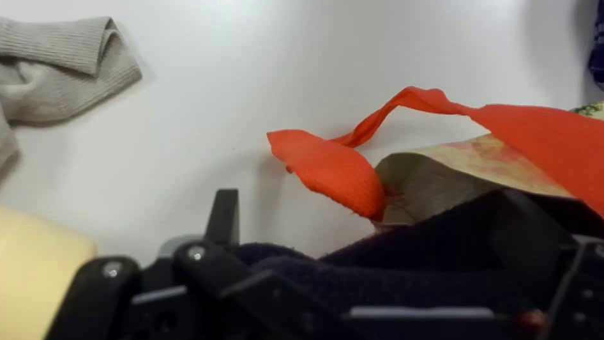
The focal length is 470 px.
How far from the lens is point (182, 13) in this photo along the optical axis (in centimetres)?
35.1

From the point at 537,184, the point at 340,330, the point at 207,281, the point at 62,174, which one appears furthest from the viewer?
the point at 62,174

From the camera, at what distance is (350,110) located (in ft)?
1.243

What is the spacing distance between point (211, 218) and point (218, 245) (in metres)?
0.014

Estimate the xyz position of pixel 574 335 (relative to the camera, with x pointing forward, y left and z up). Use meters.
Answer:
(0.084, -0.046, -0.028)

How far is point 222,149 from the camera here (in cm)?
36.0

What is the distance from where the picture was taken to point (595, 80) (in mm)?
415

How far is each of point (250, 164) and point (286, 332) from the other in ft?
0.937

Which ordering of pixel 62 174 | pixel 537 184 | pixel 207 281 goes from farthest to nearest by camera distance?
pixel 62 174 → pixel 537 184 → pixel 207 281

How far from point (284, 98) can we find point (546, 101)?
0.742ft

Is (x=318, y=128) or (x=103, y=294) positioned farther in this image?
(x=318, y=128)

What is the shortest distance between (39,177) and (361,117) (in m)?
0.250

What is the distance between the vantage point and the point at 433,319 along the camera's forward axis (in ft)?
0.320

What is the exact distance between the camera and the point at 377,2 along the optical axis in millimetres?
381

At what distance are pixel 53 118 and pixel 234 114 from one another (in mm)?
131

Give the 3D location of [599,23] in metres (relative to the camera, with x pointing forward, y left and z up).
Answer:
(0.412, -0.253, 0.126)

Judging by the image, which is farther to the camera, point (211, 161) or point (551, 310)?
point (211, 161)

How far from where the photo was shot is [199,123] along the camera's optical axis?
0.356 metres

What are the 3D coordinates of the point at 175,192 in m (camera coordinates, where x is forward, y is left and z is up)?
(0.354, 0.097, -0.017)

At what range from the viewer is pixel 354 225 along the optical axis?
38.1cm

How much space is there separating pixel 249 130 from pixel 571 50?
0.286 metres

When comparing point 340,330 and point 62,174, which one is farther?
point 62,174

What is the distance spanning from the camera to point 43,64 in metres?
0.316
